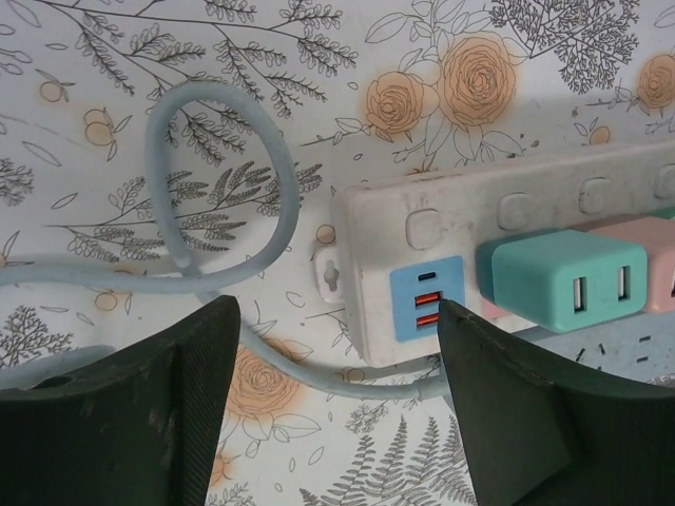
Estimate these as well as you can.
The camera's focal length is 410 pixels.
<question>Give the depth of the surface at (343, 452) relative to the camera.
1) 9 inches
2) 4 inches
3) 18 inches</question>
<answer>1</answer>
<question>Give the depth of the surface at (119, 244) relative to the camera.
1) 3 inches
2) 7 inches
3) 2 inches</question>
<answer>2</answer>
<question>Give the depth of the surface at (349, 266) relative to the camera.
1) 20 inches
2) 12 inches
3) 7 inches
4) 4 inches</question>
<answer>3</answer>
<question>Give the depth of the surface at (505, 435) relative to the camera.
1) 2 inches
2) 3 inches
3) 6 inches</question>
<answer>2</answer>
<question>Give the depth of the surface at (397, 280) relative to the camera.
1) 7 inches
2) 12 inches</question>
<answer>1</answer>
